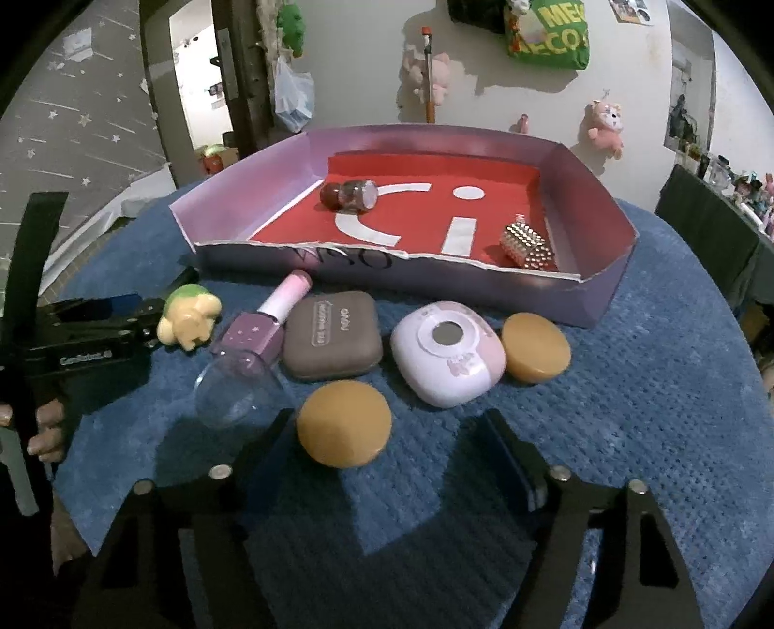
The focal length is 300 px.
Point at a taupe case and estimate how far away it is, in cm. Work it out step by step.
Location: (332, 333)
Edges: (284, 342), (378, 330)
Size in the image = √((378 − 284)² + (342 − 330)²) = 95 px
True size ≈ 4.6 cm
Distance from the camera = focal length × true size / size in the image = 300 × 4.6 / 95 = 14.5 cm
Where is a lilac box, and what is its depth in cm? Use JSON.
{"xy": [592, 236], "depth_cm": 15.5}
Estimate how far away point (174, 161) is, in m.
1.540
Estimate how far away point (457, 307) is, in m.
0.136
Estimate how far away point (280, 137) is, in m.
0.853
